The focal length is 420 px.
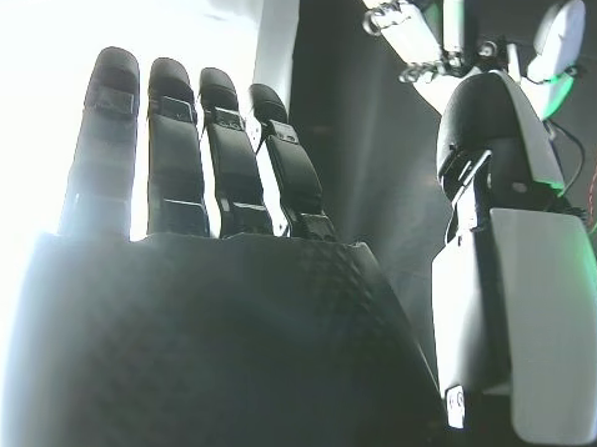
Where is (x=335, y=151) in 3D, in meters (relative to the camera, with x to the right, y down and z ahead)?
(0.083, -0.160, 0.926)

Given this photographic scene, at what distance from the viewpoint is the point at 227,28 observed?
679 mm

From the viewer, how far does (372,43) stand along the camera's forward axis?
2.762 ft

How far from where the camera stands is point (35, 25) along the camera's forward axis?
0.467 meters

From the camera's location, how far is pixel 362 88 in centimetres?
87.3

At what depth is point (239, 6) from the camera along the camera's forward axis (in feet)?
2.223

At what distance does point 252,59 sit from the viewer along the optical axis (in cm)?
74.7

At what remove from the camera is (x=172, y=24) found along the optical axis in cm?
59.7

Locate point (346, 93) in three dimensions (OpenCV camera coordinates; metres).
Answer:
(0.103, -0.278, 0.882)

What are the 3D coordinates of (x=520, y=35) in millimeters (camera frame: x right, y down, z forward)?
(427, -363, 767)

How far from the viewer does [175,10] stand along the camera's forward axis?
59.2 centimetres

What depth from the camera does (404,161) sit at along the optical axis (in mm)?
897

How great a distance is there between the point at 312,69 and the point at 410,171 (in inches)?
11.88
